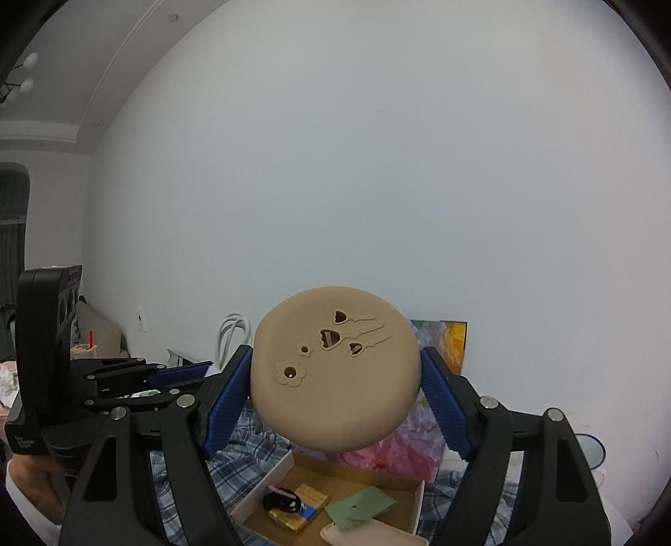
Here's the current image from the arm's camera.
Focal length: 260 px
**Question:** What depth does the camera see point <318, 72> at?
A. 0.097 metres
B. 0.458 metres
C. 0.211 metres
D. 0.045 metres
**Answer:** B

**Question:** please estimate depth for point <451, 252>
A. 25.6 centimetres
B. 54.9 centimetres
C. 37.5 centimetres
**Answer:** C

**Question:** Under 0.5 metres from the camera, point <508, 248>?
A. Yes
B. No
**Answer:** A

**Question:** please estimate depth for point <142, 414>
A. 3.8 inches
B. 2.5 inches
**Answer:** B

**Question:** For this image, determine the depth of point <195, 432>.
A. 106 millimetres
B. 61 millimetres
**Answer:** B

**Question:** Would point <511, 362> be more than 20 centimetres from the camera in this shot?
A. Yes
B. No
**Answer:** A

